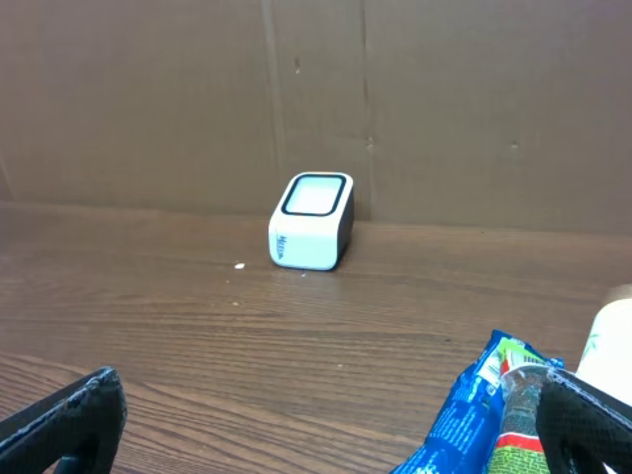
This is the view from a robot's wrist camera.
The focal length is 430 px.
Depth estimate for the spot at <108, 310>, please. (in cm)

48.8 cm

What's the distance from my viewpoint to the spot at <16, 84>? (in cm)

79.7 cm

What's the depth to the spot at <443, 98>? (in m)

0.552 m

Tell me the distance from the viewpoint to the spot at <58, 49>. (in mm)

731 mm

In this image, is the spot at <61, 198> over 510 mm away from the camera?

yes

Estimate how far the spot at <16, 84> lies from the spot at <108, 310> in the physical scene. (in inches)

22.6 in

